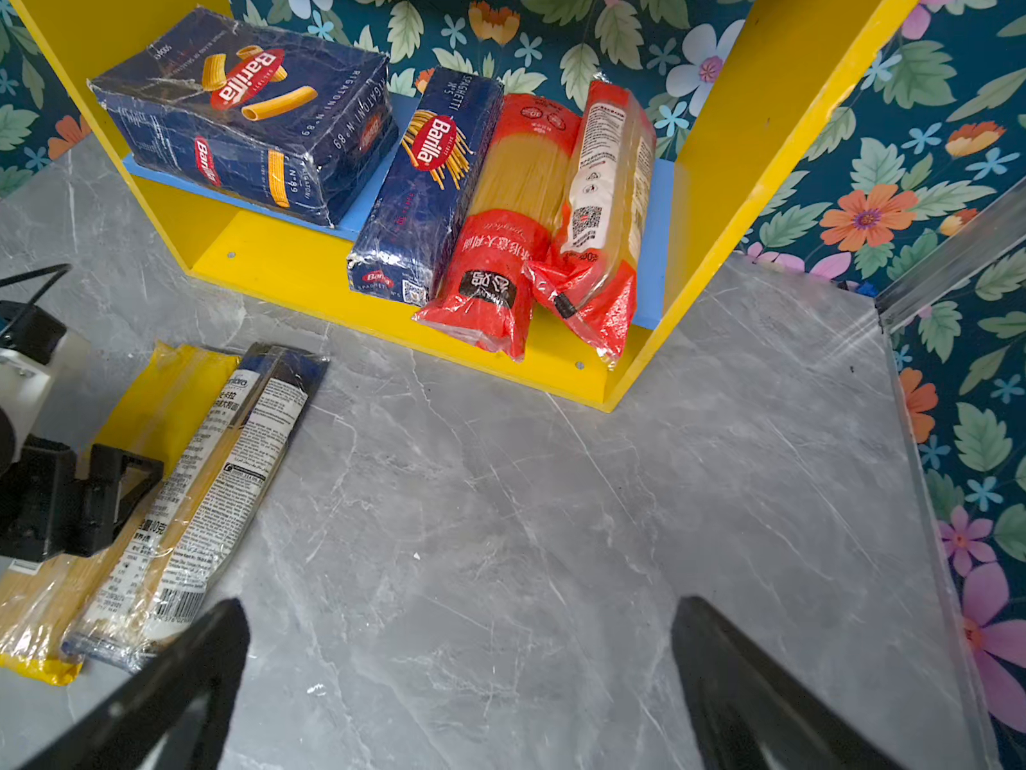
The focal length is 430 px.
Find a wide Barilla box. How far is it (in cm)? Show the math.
Location: (257, 110)
Endpoints: (122, 63), (386, 151)
Apparent size = √((386 − 122)² + (151 − 63)²) = 278 px
Real size ≈ 21.9 cm
Distance = focal length × real size ÷ apparent size = 430 × 21.9 ÷ 278 = 33.9 cm
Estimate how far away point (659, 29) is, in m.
0.46
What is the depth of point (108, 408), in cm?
42.4
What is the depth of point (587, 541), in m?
0.39
